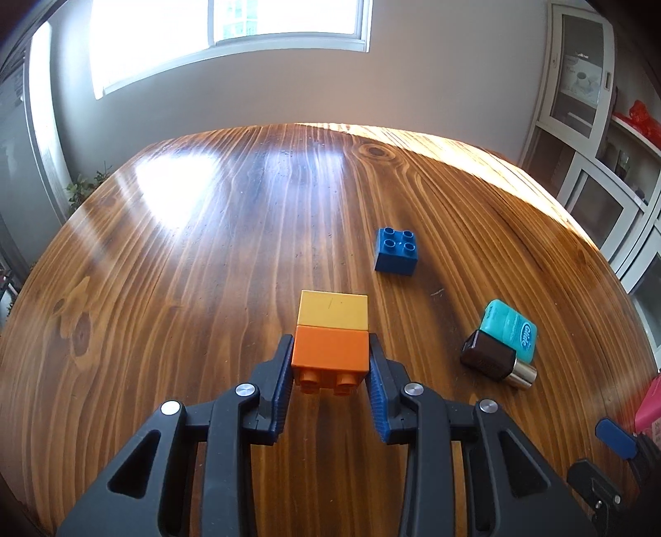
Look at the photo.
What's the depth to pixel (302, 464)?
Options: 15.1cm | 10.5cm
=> 10.5cm
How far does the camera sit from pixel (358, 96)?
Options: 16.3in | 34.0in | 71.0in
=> 34.0in
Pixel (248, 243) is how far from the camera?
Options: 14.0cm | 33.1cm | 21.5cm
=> 21.5cm
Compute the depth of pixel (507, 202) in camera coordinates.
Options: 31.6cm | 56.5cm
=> 31.6cm
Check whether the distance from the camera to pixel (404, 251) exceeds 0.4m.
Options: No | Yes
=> No
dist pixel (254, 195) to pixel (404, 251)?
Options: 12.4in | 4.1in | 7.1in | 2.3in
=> 7.1in
